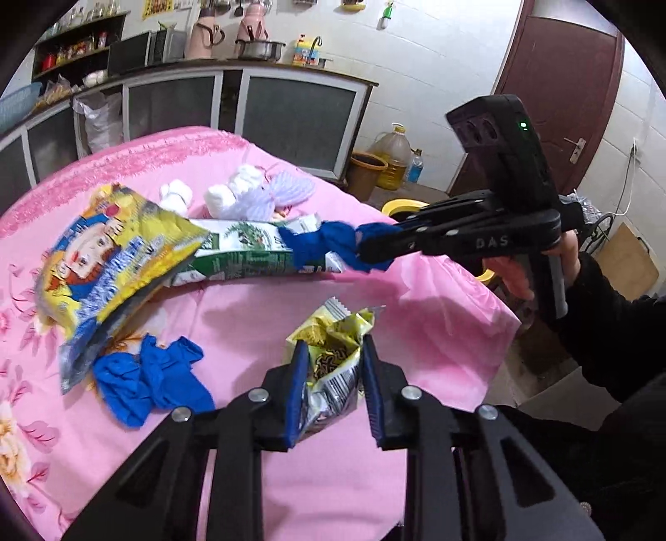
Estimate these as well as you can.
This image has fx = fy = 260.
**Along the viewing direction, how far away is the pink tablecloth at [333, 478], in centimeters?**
12.6 cm

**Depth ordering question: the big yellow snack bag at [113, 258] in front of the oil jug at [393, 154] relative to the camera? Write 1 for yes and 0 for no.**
1

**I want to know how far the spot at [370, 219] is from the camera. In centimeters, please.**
36.7 cm

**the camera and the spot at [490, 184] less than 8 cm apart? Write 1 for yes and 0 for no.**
0

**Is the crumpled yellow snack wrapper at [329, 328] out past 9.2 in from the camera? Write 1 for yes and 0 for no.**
0

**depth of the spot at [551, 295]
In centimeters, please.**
17.2 cm

